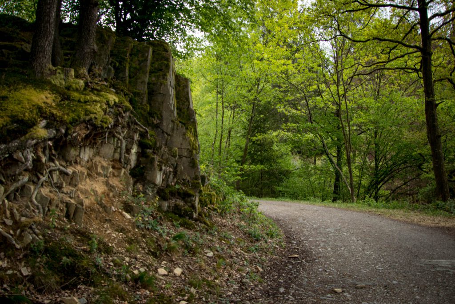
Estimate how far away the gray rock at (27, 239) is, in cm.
346.7
